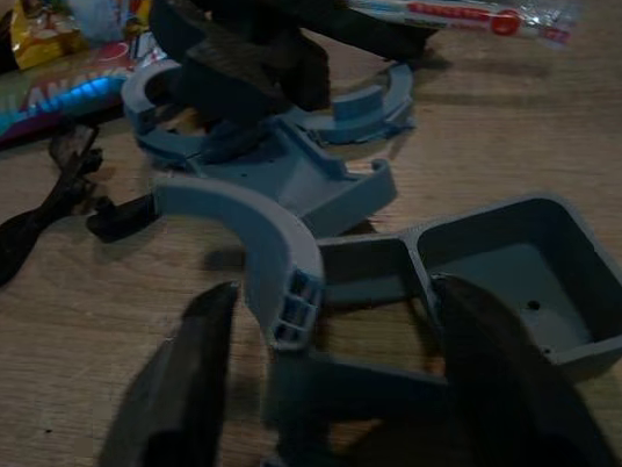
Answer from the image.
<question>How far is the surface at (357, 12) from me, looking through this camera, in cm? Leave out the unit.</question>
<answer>21.8</answer>
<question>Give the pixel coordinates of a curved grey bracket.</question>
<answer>(264, 234)</answer>
